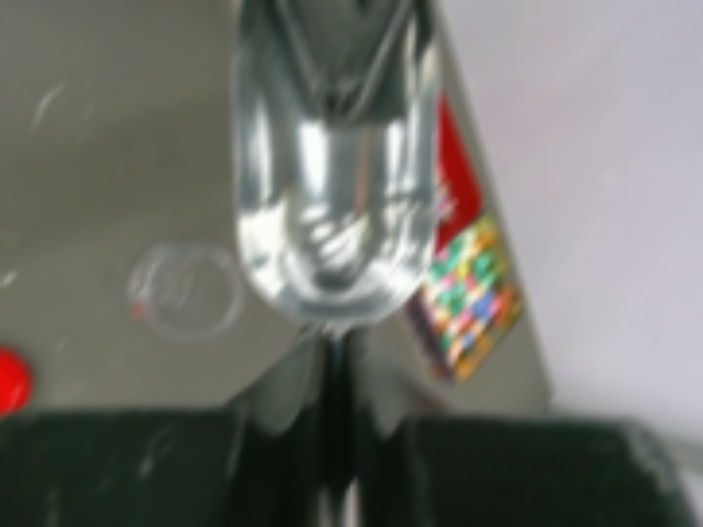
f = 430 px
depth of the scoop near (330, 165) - 12.1 cm
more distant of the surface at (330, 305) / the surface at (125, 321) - the surface at (125, 321)
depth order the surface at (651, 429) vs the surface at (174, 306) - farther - the surface at (651, 429)
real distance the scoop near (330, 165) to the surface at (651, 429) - 77.1 cm
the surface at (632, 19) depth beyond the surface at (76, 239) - 10.6 cm
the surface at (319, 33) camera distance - 11.6 cm
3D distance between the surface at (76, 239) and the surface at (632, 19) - 57.9 cm
